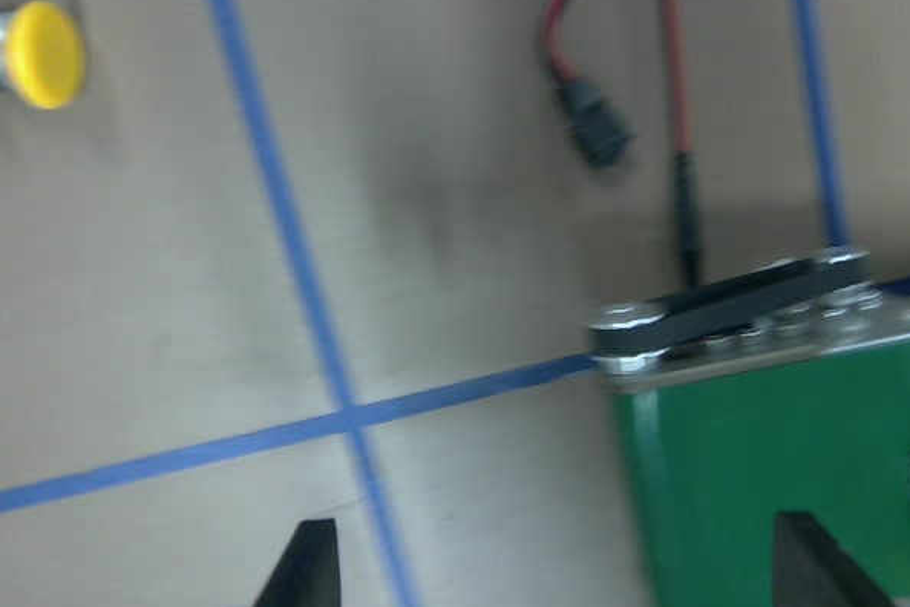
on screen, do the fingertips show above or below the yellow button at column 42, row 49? The fingertips appear below the yellow button at column 42, row 49 in the picture.
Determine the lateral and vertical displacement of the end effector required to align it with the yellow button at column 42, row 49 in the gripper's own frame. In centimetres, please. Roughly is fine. Needs 18 cm to the left and 13 cm up to point at the yellow button at column 42, row 49.
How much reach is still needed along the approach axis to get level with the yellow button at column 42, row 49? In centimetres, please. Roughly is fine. About 11 cm, forward only.
